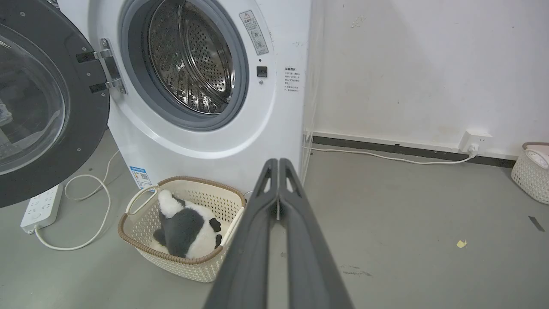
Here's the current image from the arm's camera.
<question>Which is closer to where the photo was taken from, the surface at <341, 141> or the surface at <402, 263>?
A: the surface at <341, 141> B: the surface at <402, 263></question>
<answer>B</answer>
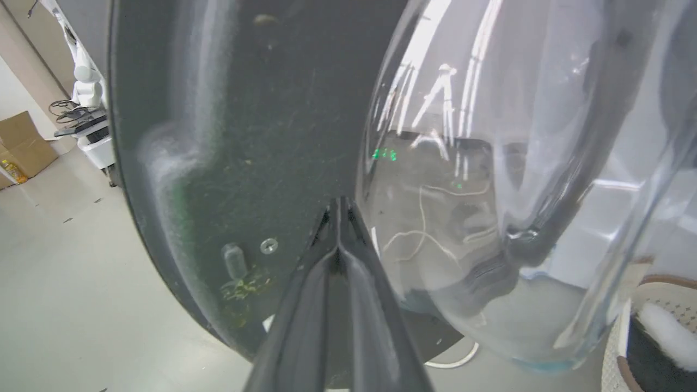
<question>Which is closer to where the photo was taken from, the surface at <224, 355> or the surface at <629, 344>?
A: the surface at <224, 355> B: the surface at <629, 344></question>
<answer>B</answer>
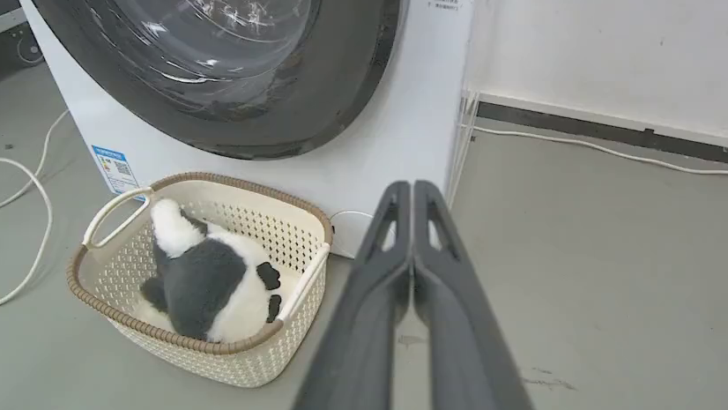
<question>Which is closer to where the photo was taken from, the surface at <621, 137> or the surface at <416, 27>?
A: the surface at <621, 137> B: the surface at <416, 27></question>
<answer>B</answer>
